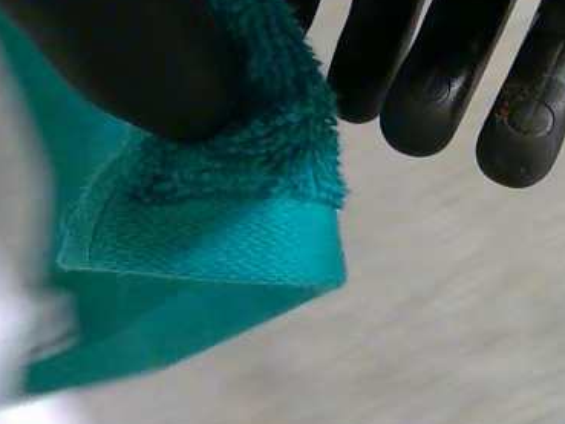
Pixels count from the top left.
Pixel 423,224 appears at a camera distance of 52 centimetres.
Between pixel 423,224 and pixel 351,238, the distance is 6 centimetres.
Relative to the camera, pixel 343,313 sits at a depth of 52 centimetres.
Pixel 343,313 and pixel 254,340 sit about 8 centimetres from each other.
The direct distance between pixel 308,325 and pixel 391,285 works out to 8 centimetres.
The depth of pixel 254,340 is 53 centimetres.
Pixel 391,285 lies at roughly 52 centimetres from the camera.
